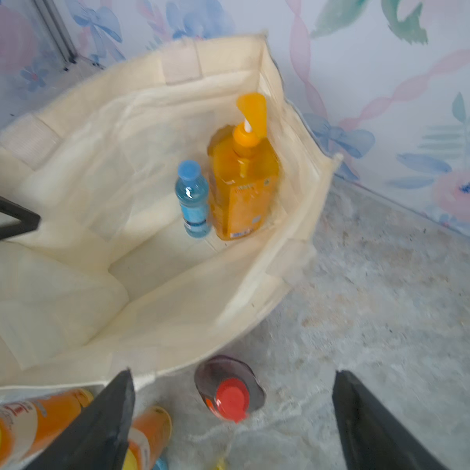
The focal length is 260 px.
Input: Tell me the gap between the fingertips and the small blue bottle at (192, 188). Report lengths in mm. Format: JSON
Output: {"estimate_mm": 310}
